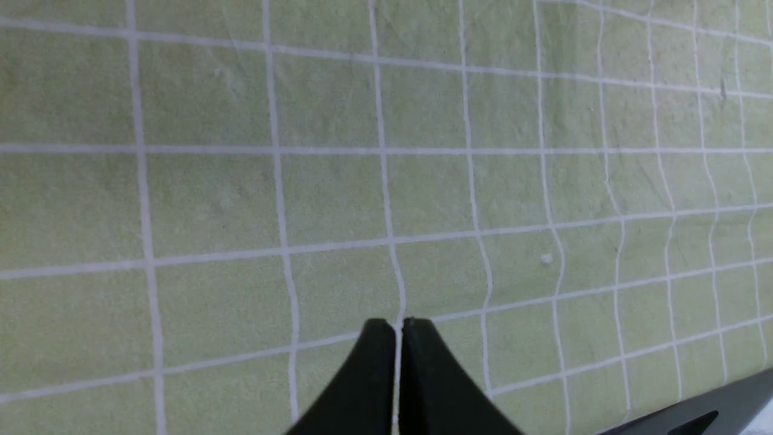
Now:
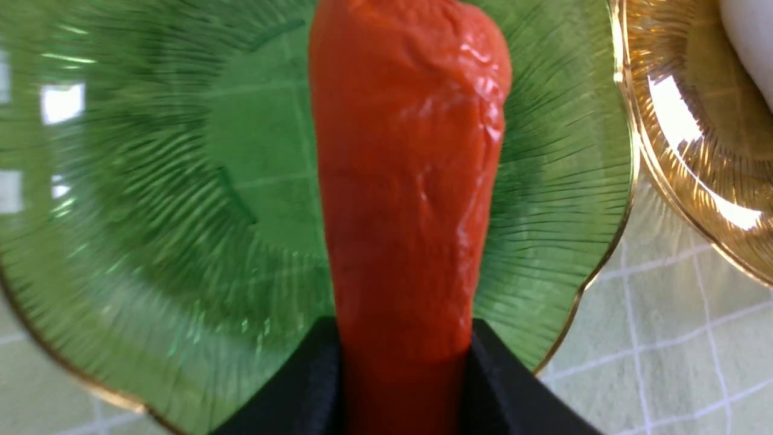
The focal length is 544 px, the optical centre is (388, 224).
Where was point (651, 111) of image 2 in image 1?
out of view
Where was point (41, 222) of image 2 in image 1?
out of view
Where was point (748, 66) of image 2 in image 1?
out of view
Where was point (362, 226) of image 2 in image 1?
moved
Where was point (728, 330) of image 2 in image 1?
out of view
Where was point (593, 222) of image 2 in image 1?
out of view
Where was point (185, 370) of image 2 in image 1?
out of view
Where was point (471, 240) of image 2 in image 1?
moved
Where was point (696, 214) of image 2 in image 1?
out of view
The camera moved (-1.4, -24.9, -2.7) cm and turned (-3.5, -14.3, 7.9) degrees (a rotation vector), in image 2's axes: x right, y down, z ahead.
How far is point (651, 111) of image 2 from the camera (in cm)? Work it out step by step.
In image 1: out of view, so can't triangulate
Depth by eye ≈ 28.0 cm
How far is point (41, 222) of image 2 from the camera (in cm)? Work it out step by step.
In image 1: out of view, so can't triangulate
Depth by eye ≈ 18.3 cm
